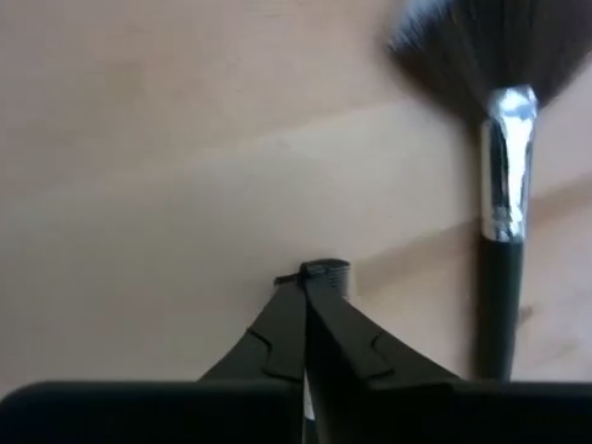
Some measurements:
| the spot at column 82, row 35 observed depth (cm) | 7.9 |
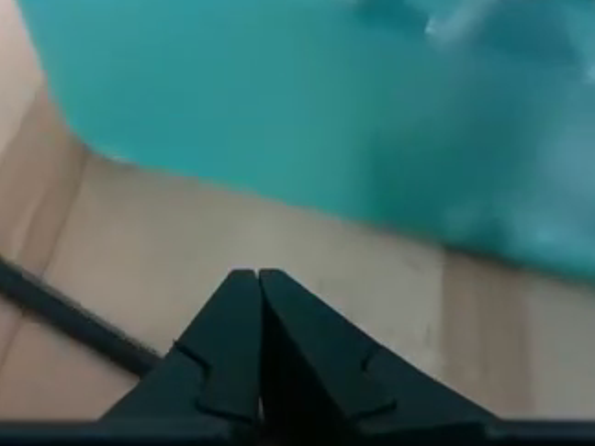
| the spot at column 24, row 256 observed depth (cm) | 11.3 |
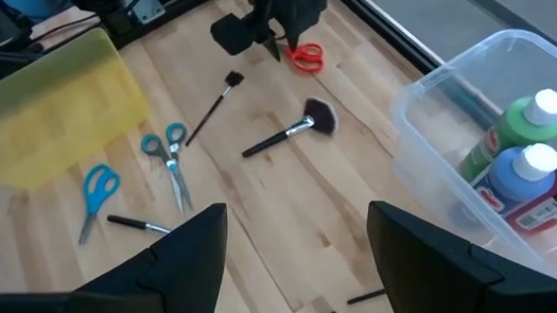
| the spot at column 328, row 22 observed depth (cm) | 61.7 |
